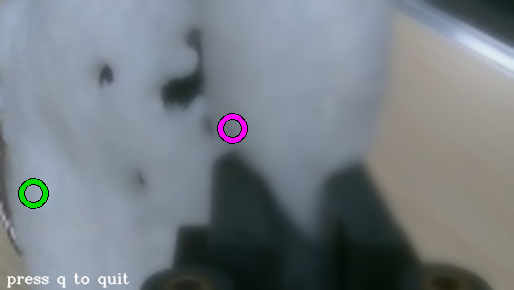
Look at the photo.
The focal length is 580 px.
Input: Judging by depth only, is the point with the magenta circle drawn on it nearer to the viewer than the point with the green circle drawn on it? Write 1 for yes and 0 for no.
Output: 1
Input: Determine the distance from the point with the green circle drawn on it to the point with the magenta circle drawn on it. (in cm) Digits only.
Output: 7.6
